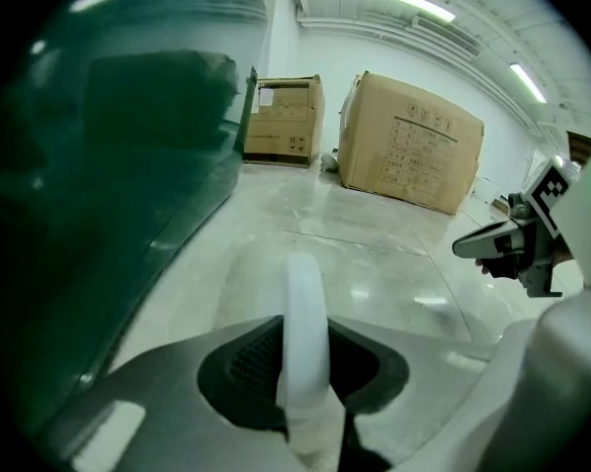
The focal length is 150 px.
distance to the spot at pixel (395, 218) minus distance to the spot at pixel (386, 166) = -4 in
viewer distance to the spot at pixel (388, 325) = 6 in
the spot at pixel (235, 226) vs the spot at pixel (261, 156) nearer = the spot at pixel (235, 226)
